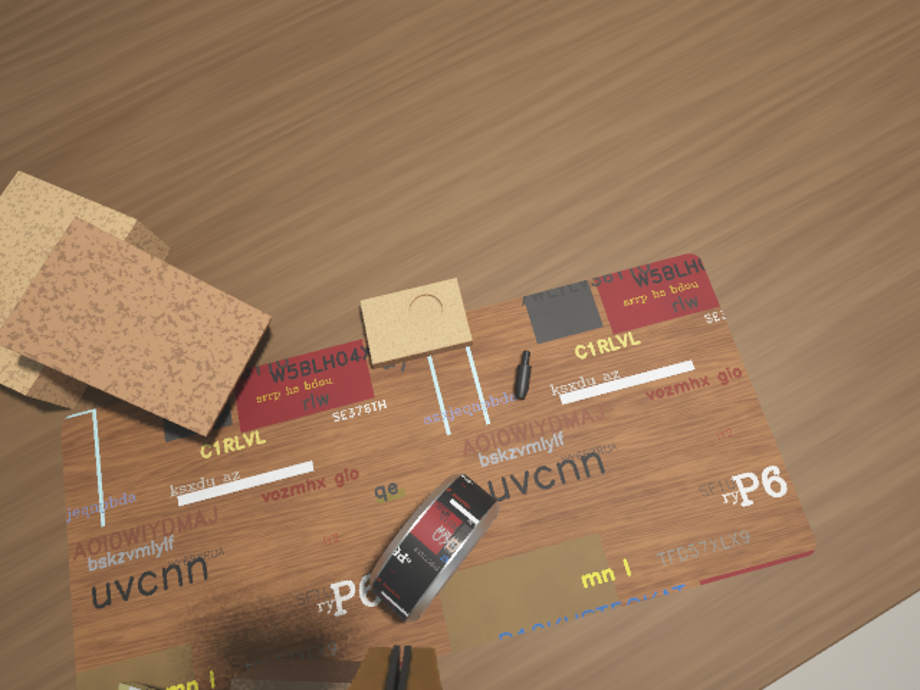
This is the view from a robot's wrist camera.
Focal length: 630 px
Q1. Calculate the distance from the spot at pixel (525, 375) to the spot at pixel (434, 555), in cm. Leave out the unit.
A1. 15

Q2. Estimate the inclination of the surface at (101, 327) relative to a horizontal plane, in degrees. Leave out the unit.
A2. 25

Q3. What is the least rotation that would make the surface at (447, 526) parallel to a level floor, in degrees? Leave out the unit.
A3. 19

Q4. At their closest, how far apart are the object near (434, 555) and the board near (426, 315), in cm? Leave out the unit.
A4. 9

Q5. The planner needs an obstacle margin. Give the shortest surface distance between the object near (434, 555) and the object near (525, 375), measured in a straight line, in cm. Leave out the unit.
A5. 7

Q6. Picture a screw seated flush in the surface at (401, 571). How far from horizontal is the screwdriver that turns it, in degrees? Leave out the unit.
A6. 63

